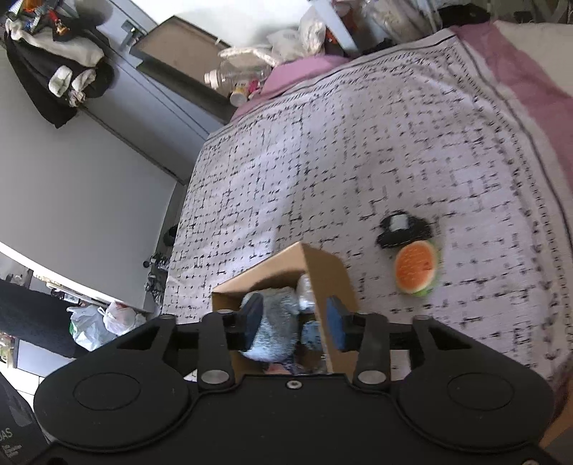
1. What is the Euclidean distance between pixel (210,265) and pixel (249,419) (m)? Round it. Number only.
0.5
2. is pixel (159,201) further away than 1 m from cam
yes
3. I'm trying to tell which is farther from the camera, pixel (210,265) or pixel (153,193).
pixel (153,193)
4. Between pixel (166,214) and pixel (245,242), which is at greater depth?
pixel (166,214)
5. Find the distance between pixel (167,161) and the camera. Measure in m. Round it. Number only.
1.6
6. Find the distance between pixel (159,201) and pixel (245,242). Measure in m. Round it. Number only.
1.4
